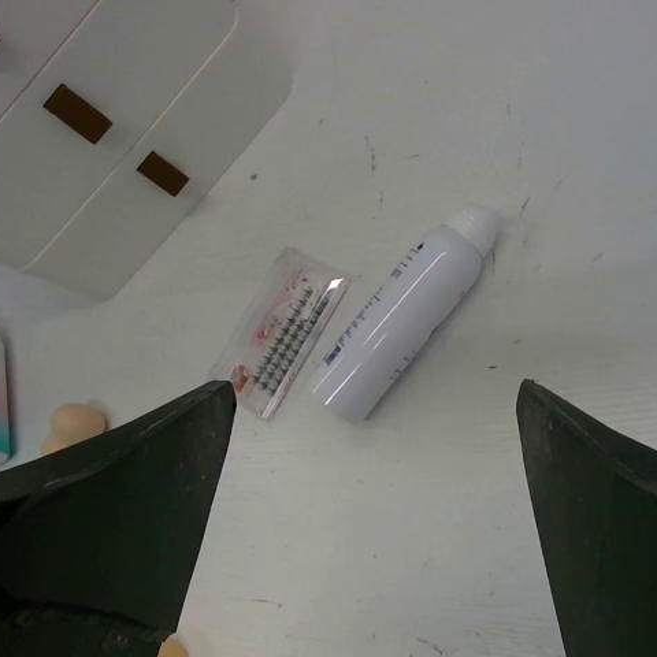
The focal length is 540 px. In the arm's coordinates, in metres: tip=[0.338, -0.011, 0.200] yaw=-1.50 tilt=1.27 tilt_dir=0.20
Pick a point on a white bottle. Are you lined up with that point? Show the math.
White bottle: pixel (426, 286)
Going straight down, the gripper lands at: (506, 468)
Offset right in the image ≈ -0.032 m
Offset up in the image ≈ 0.102 m
Image right, in the arm's axes = (cos(yaw), sin(yaw)) = (cos(-1.50), sin(-1.50)) = (0.071, -0.997)
Image up, in the arm's axes = (-sin(yaw), cos(yaw)) = (0.997, 0.071)
Move = offset right × image right + offset up × image up = -0.032 × (0.071, -0.997) + 0.102 × (0.997, 0.071) = (0.099, 0.039) m
Goal = tip + move = (0.338, -0.011) + (0.099, 0.039) = (0.437, 0.028) m
Distance to move = √(0.099² + 0.039²) = 0.106 m
Lined up (within 0.02 m)? 0.106 ≥ 0.02, so no
